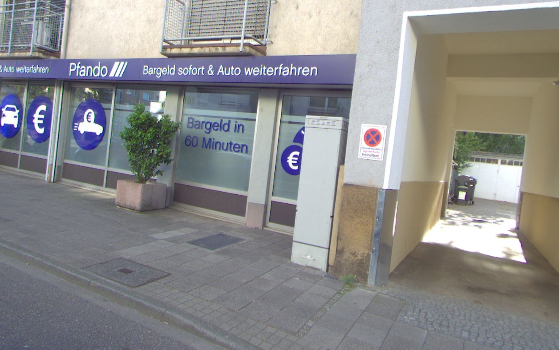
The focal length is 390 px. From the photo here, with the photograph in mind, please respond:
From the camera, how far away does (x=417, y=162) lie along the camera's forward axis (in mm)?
6347

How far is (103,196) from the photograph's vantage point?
27.9ft

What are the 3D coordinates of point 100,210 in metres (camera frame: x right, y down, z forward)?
(-3.24, 0.62, 6.97)

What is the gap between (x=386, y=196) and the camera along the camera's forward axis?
14.8 ft

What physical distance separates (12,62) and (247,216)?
24.8 feet

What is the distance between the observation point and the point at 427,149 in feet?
24.5

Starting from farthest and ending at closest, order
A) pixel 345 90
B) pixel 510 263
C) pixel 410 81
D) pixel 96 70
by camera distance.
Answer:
pixel 96 70
pixel 510 263
pixel 345 90
pixel 410 81

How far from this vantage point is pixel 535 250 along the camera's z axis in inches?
349

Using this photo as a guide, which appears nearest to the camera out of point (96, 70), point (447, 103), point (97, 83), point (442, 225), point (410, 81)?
point (410, 81)

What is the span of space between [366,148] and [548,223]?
599cm

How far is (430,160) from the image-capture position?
8.14 metres

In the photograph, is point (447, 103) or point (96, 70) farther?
point (447, 103)

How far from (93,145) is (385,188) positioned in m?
7.24

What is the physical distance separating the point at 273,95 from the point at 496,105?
9.72 metres

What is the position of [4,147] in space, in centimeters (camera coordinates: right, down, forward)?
(-831, -81, 1151)

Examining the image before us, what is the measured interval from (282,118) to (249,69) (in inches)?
40.0

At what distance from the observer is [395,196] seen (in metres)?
4.57

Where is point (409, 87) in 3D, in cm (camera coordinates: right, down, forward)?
(157, -101, 469)

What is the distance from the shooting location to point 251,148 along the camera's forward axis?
7124 mm

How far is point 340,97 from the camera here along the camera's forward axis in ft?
20.8

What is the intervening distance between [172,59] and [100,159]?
10.6 ft

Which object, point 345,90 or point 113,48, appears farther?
point 113,48

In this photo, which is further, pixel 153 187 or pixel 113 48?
pixel 113 48
